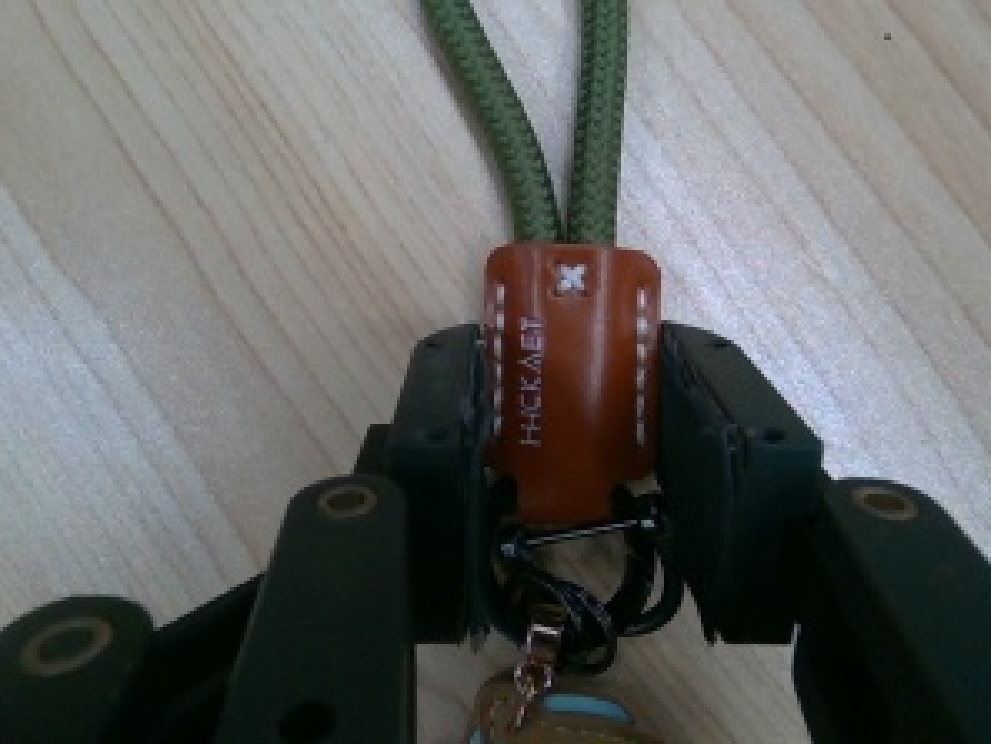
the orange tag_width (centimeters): 2.0
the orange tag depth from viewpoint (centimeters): 8.4
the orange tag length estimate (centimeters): 3.2
